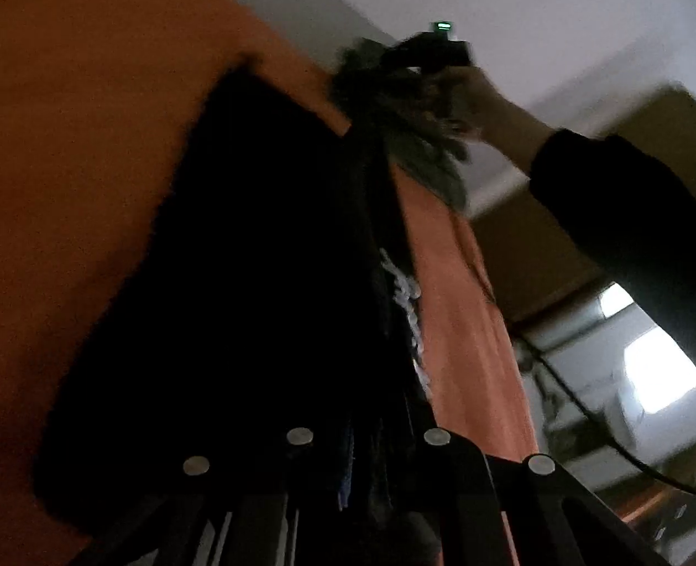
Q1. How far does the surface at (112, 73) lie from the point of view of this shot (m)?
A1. 0.261 m

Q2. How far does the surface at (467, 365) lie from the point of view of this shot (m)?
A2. 0.525 m

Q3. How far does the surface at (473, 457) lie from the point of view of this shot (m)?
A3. 0.067 m

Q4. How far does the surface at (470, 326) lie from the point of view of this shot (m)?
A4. 0.616 m

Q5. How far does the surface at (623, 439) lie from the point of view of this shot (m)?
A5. 1.546 m

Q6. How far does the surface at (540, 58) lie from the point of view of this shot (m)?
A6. 0.845 m

